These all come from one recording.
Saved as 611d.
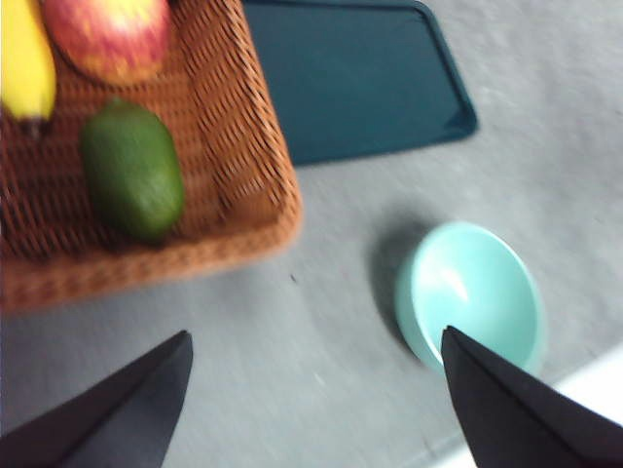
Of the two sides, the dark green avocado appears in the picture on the left.
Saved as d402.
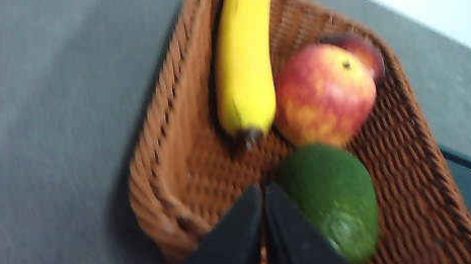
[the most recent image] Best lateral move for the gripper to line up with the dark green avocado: right.
